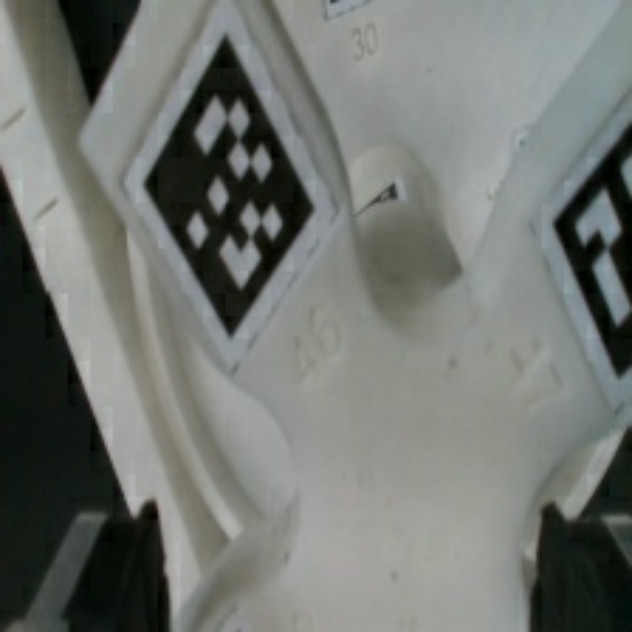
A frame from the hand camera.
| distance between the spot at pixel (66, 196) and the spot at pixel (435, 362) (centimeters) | 15 |
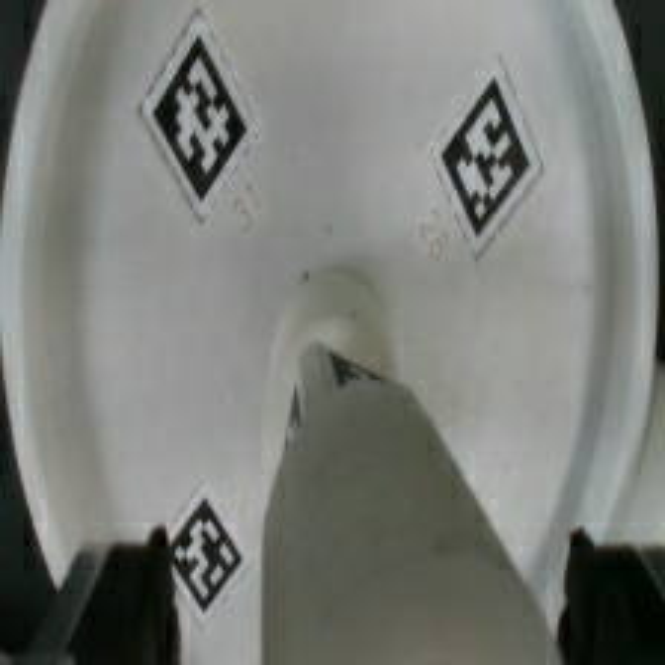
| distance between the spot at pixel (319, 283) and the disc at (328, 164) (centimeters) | 2 |
